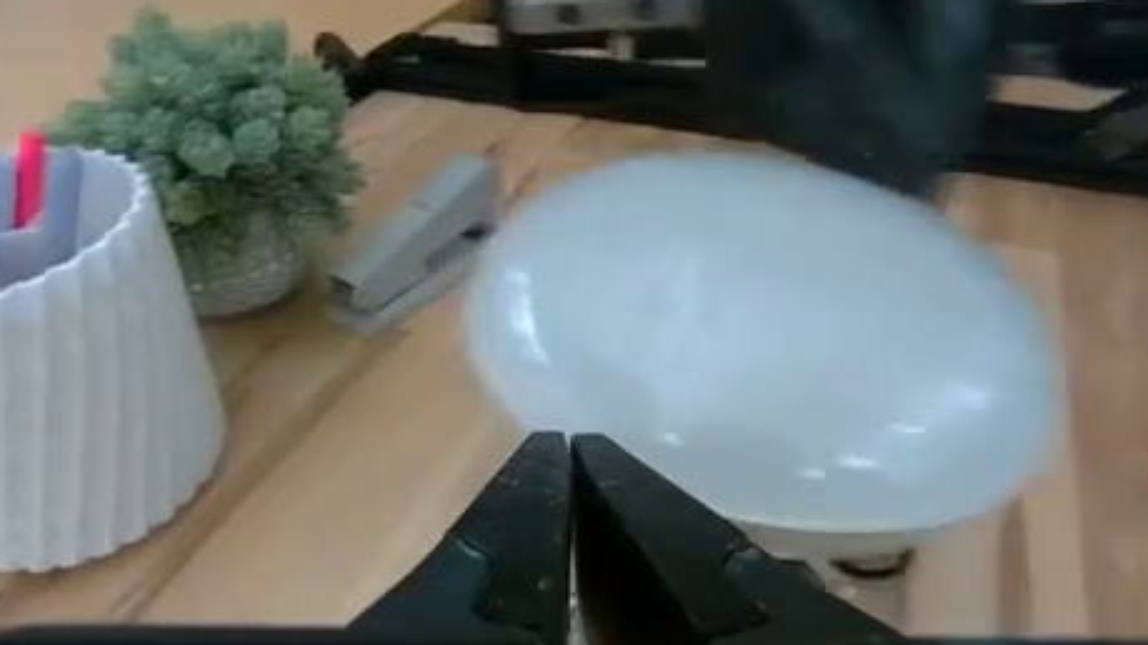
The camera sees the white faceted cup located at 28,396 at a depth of 25 cm.
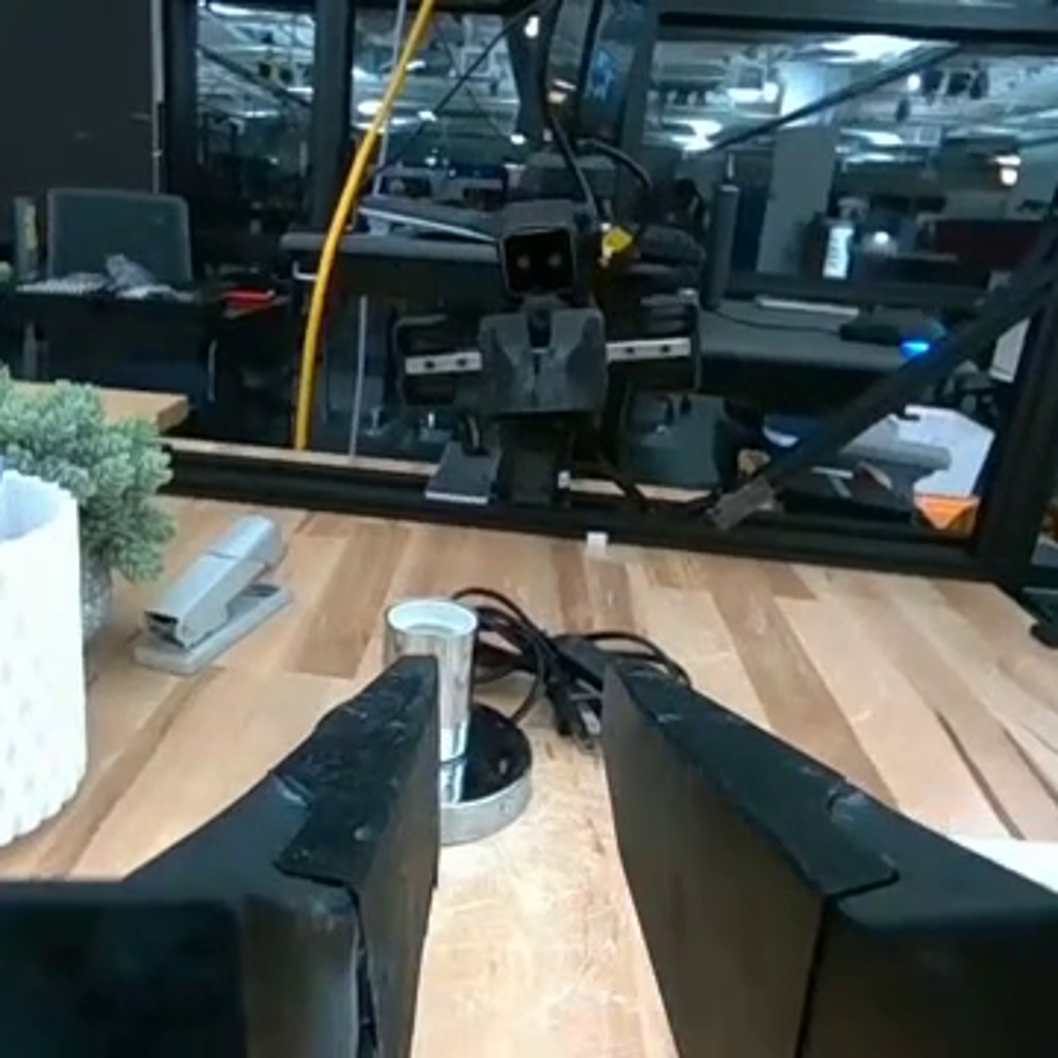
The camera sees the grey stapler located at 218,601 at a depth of 52 cm.
